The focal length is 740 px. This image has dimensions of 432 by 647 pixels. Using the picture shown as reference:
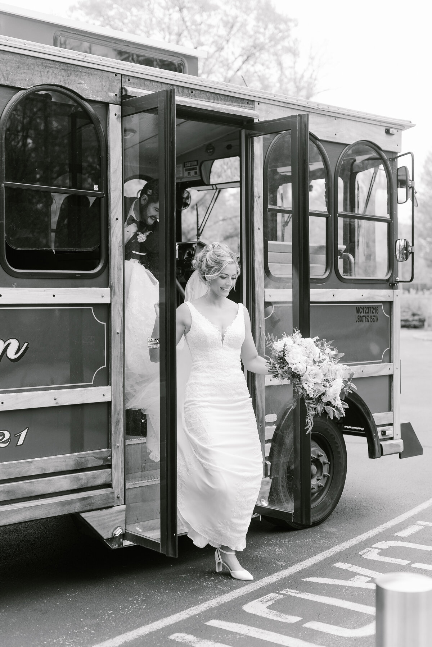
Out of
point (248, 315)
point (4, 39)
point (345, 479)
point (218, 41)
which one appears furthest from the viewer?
point (218, 41)

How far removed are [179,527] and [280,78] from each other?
15893 millimetres

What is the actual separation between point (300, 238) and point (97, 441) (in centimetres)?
175

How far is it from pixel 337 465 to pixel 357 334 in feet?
3.27

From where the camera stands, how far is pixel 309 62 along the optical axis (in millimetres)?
18625

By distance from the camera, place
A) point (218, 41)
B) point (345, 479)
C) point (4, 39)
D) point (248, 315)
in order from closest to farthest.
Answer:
1. point (4, 39)
2. point (248, 315)
3. point (345, 479)
4. point (218, 41)

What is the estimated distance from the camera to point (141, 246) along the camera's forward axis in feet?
13.5

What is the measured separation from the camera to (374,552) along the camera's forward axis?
4.73m

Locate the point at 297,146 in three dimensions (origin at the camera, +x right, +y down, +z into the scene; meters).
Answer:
(0.51, -1.10, 4.54)

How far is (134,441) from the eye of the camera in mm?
4145

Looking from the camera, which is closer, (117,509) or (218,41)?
(117,509)

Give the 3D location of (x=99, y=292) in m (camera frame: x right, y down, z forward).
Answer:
(-0.63, -0.17, 4.00)

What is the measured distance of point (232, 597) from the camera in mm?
3953

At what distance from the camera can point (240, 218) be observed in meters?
4.96

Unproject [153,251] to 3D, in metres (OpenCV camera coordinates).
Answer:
(-0.34, -0.39, 4.03)

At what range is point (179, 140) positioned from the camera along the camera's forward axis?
5.80 metres

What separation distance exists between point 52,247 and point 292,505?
2245 millimetres

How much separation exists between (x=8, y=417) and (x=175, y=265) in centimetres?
116

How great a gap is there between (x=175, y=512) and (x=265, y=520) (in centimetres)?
169

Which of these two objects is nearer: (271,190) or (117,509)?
(117,509)

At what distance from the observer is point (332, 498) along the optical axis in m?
5.44

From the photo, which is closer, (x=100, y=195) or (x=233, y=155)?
(x=100, y=195)

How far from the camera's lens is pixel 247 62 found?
58.8 ft
